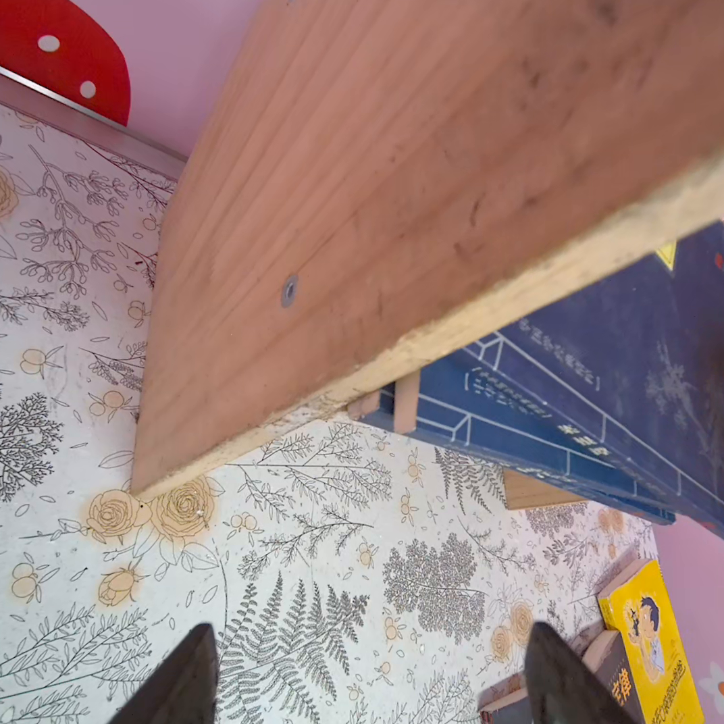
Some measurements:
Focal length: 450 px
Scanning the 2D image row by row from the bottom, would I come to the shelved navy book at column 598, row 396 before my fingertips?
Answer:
No.
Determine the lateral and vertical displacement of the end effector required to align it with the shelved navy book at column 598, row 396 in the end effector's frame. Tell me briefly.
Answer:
You'd move 2.5 inches right and 1.1 inches up.
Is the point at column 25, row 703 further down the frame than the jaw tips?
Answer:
Yes.
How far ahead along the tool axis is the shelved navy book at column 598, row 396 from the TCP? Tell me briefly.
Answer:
Something like 2.0 inches.
